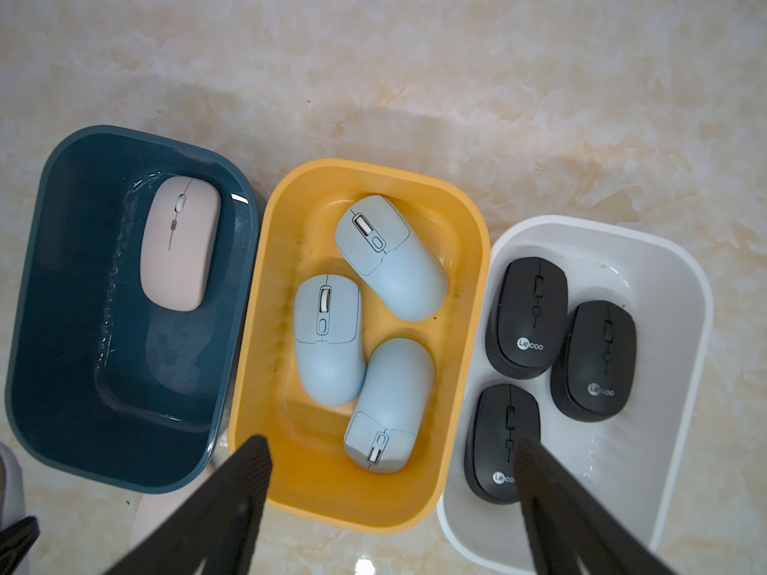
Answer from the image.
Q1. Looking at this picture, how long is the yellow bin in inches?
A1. Tip to tip, the yellow bin measures about 9.6 inches.

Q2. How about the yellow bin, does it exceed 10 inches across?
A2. No

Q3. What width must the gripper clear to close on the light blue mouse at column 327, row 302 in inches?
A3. The breadth of the light blue mouse at column 327, row 302 is about 2.1 inches.

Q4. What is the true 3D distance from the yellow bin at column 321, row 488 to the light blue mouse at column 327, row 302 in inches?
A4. A straight line from the yellow bin at column 321, row 488 to the light blue mouse at column 327, row 302 would be 5.5 inches long.

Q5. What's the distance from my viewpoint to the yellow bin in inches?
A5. Seen from the camera, the yellow bin lies at a depth of 10.2 inches.

